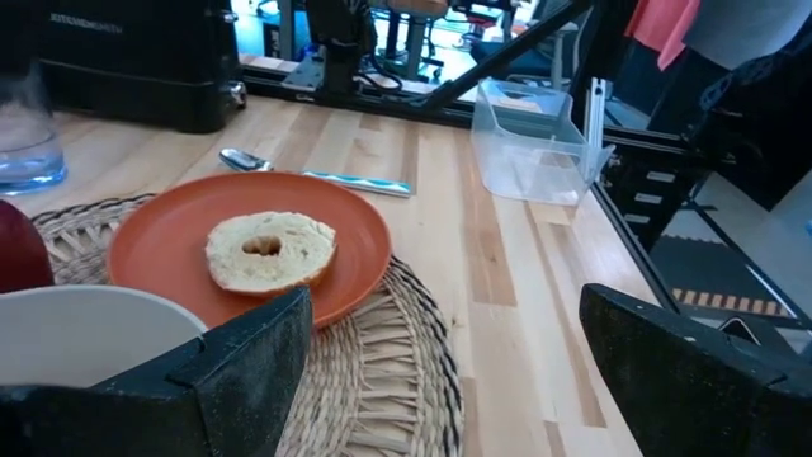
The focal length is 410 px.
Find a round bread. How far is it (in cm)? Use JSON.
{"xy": [269, 248], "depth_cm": 31.1}
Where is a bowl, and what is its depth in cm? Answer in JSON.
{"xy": [83, 331], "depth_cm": 20.7}
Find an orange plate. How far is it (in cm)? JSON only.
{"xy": [156, 255], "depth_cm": 29.2}
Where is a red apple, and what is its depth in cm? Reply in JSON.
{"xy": [27, 273], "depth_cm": 23.0}
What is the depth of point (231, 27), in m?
0.480
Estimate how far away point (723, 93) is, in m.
0.618
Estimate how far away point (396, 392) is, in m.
0.256
